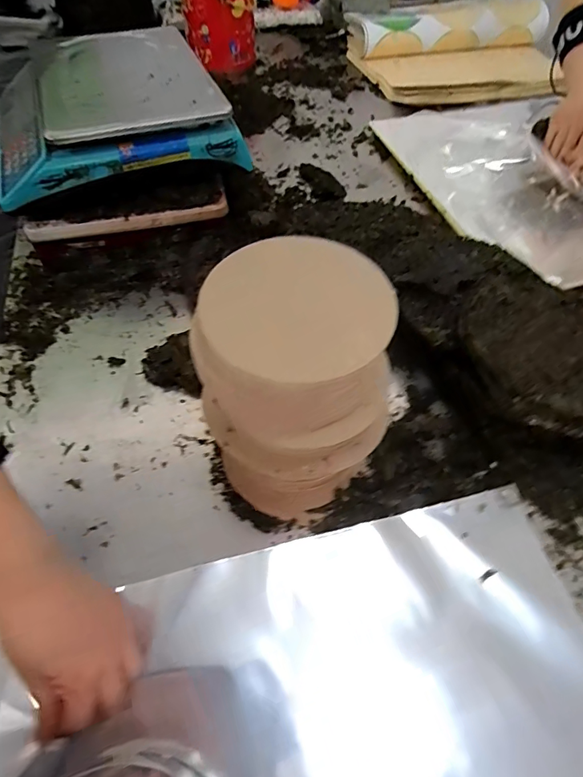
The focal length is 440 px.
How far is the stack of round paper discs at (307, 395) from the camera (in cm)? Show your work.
Edges: (294, 236), (294, 519)
Actual size ≈ 24.8 cm
Size in pixels = 519 - 236 = 283 px
Depth = focal length · actual size / size in pixels = 440 · 24.8 / 283 = 38.6 cm
